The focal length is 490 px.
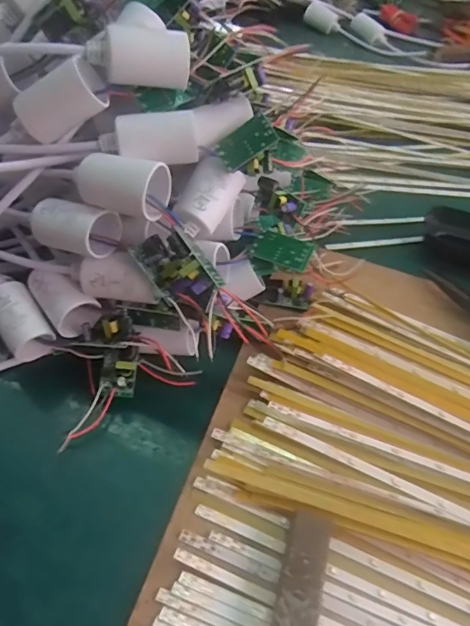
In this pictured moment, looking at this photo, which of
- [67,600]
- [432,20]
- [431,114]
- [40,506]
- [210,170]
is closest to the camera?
[67,600]

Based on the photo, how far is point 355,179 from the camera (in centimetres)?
47.8

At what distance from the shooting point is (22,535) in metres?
0.256

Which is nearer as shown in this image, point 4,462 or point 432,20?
point 4,462

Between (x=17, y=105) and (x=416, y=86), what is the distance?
0.514 meters

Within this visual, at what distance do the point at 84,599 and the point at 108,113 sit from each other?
252mm

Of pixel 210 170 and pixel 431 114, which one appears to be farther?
pixel 431 114

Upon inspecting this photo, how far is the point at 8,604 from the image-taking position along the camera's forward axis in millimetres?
236

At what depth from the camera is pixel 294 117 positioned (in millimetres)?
527

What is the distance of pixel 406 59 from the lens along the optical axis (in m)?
0.658

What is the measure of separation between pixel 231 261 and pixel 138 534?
6.60 inches

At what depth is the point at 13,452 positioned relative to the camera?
286mm

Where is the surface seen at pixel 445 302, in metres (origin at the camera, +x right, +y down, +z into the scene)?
(0.166, -0.009, 0.388)

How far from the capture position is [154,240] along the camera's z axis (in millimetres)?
275

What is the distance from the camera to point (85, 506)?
0.268 metres

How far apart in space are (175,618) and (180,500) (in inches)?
2.18

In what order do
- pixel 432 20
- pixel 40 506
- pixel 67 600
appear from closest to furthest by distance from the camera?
pixel 67 600, pixel 40 506, pixel 432 20

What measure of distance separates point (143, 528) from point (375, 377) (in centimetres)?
16.0

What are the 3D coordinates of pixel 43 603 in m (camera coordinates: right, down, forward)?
(-0.093, 0.140, 0.238)

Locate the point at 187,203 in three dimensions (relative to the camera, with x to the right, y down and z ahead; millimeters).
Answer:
(-28, -65, 293)

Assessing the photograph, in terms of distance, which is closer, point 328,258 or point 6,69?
point 6,69

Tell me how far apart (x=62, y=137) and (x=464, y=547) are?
0.305 m

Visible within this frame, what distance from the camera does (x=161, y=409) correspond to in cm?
31.0
